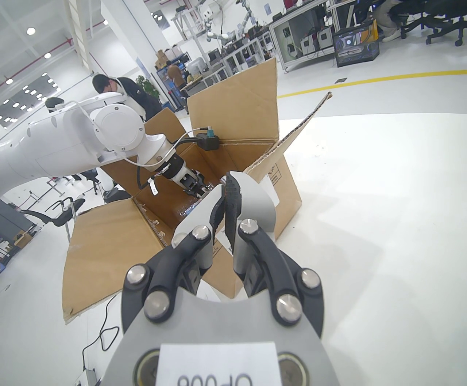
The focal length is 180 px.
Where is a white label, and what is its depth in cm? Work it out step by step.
Pixel: (239, 363)
Opposite edges: (158, 364), (278, 364)
Apparent span = 278 - 158 = 120 px
True span ≈ 3.3 cm
Depth = focal length * true span / apparent span = 180 * 3.3 / 120 = 5.0 cm
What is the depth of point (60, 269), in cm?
222.8
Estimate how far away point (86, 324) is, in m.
1.32
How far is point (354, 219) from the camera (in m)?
0.30
